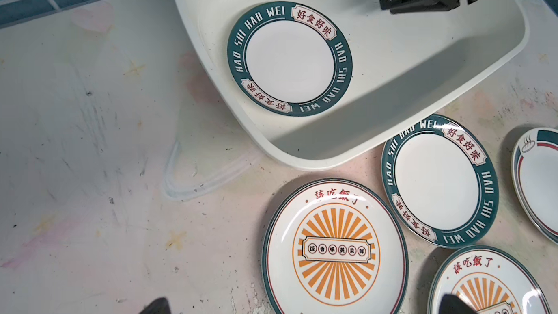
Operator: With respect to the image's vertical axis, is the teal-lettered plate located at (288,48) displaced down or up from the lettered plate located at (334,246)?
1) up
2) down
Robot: 1) up
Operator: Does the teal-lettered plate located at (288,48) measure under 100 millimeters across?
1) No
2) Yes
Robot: 1) No
